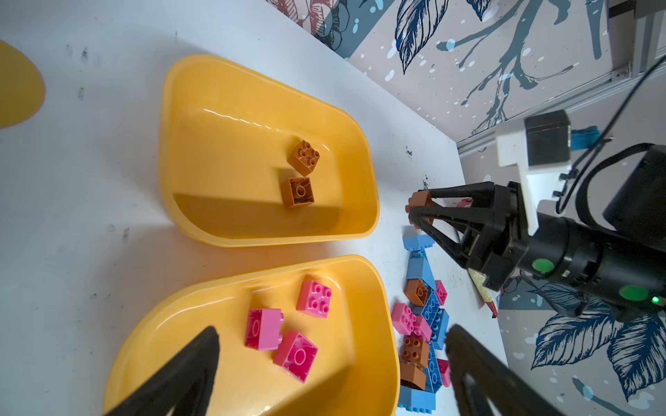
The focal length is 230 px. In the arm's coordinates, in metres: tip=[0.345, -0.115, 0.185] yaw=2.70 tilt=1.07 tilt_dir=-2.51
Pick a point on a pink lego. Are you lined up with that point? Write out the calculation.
Pink lego: at (297, 351)
Spot straight below the gripper: (208, 323)
Offset right in the picture ≈ 0.080 m
Offset up in the picture ≈ -0.025 m
Picture right, in the arm's axes = (cos(yaw), sin(yaw)) = (cos(2.70), sin(2.70)) = (-0.904, 0.427)
Picture up, in the arm's axes = (-sin(yaw), cos(yaw)) = (-0.427, -0.904)
Move = offset right × picture right + offset up × picture up = 0.080 × (-0.904, 0.427) + (-0.025) × (-0.427, -0.904) = (-0.062, 0.057) m
Target = tip + move = (0.345, -0.115) + (-0.062, 0.057) = (0.283, -0.058) m
Distance to move = √((-0.062)² + 0.057²) = 0.084 m
Lined up (within 0.02 m)? 0.084 ≥ 0.02, so no
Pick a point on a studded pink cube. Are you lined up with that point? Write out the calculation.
Studded pink cube: at (313, 304)
Spot straight below the gripper: (208, 323)
Offset right in the picture ≈ 0.100 m
Offset up in the picture ≈ 0.016 m
Picture right, in the arm's axes = (cos(yaw), sin(yaw)) = (cos(2.70), sin(2.70)) = (-0.904, 0.427)
Picture up, in the arm's axes = (-sin(yaw), cos(yaw)) = (-0.427, -0.904)
Move = offset right × picture right + offset up × picture up = 0.100 × (-0.904, 0.427) + 0.016 × (-0.427, -0.904) = (-0.097, 0.028) m
Target = tip + move = (0.345, -0.115) + (-0.097, 0.028) = (0.248, -0.087) m
Distance to move = √((-0.097)² + 0.028²) = 0.101 m
Lined up (within 0.02 m)? 0.101 ≥ 0.02, so no
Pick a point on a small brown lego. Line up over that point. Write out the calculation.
Small brown lego: at (304, 158)
Spot straight below the gripper: (208, 323)
Offset right in the picture ≈ 0.072 m
Offset up in the picture ≈ 0.181 m
Picture right, in the arm's axes = (cos(yaw), sin(yaw)) = (cos(2.70), sin(2.70)) = (-0.904, 0.427)
Picture up, in the arm's axes = (-sin(yaw), cos(yaw)) = (-0.427, -0.904)
Move = offset right × picture right + offset up × picture up = 0.072 × (-0.904, 0.427) + 0.181 × (-0.427, -0.904) = (-0.142, -0.133) m
Target = tip + move = (0.345, -0.115) + (-0.142, -0.133) = (0.203, -0.248) m
Distance to move = √((-0.142)² + (-0.133)²) = 0.195 m
Lined up before the move (within 0.02 m)? 0.195 ≥ 0.02, so no
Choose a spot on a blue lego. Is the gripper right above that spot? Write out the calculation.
Blue lego: at (417, 400)
Spot straight below the gripper: (208, 323)
Offset right in the picture ≈ 0.273 m
Offset up in the picture ≈ -0.095 m
Picture right, in the arm's axes = (cos(yaw), sin(yaw)) = (cos(2.70), sin(2.70)) = (-0.904, 0.427)
Picture up, in the arm's axes = (-sin(yaw), cos(yaw)) = (-0.427, -0.904)
Move = offset right × picture right + offset up × picture up = 0.273 × (-0.904, 0.427) + (-0.095) × (-0.427, -0.904) = (-0.206, 0.202) m
Target = tip + move = (0.345, -0.115) + (-0.206, 0.202) = (0.139, 0.087) m
Distance to move = √((-0.206)² + 0.202²) = 0.289 m
Lined up (within 0.02 m)? 0.289 ≥ 0.02, so no
